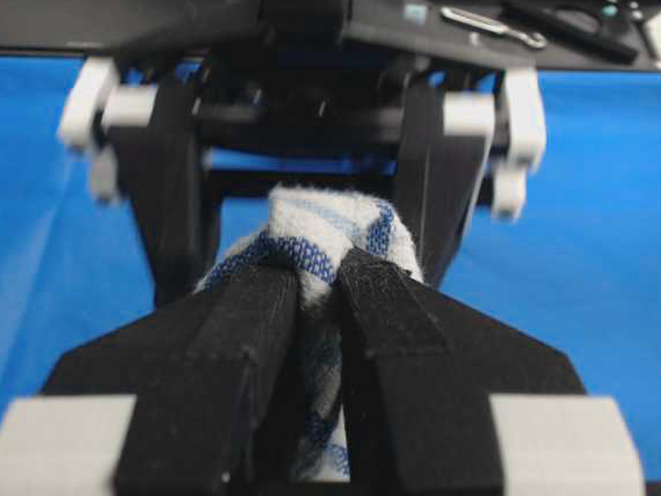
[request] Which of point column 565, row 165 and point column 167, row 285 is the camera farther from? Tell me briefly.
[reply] Looks like point column 565, row 165.
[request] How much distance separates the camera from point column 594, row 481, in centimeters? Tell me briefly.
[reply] 8.7 centimetres.
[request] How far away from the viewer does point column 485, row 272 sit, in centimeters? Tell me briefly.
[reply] Roughly 53.7 centimetres from the viewpoint.
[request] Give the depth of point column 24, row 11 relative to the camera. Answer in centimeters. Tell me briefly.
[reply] 74.9 centimetres or so.
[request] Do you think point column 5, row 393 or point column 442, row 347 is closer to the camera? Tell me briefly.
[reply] Point column 442, row 347, it seems.
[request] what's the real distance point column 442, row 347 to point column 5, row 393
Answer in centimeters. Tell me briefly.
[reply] About 42.1 centimetres.
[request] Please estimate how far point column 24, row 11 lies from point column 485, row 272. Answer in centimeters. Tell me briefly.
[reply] 54.7 centimetres or so.
